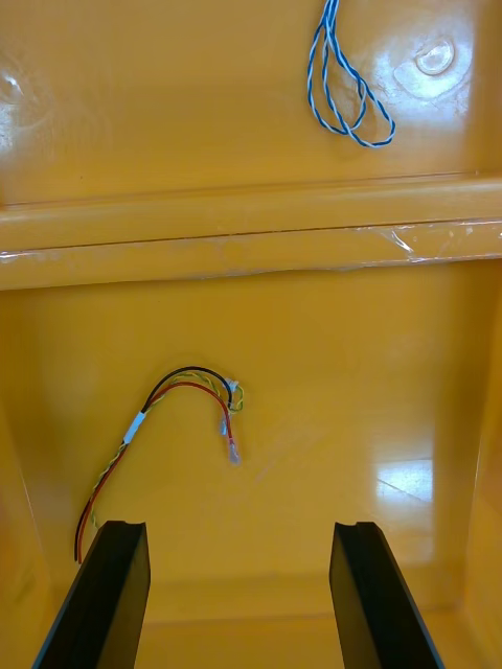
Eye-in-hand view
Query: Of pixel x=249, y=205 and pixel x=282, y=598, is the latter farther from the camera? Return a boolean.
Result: True
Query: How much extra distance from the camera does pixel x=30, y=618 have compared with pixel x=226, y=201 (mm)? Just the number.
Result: 121
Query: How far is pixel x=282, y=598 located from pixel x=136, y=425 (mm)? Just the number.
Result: 177
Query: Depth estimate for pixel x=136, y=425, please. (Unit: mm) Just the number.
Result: 257
